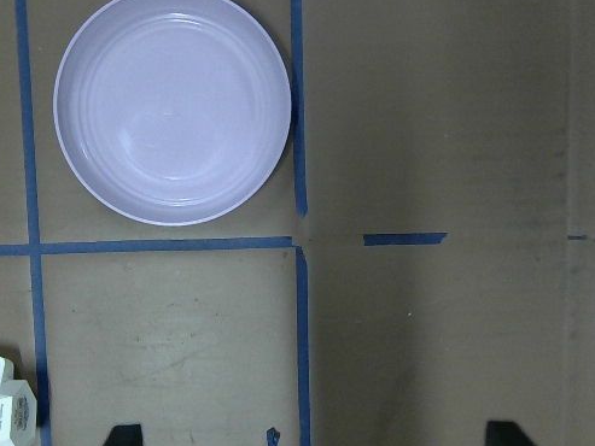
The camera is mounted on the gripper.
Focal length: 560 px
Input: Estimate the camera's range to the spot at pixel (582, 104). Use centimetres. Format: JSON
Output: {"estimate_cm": 50.1}
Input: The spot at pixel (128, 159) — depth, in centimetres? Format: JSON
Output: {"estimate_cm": 48.6}
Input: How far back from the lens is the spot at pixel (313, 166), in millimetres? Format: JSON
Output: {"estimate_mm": 497}
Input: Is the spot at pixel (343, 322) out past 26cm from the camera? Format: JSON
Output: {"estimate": true}
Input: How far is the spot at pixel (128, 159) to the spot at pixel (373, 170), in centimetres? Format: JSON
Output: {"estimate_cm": 21.7}
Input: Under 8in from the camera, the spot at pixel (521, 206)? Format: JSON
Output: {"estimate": false}
